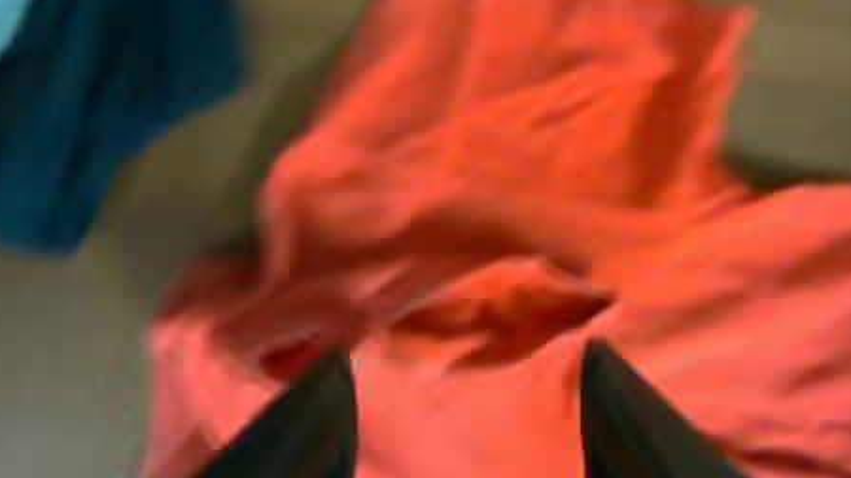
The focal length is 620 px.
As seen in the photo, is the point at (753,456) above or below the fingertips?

Below.

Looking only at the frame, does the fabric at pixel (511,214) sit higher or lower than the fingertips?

Higher.

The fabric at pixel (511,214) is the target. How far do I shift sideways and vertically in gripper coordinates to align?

Right 1.9 cm and down 8.6 cm.

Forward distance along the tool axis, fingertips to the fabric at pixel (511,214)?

18.8 cm.

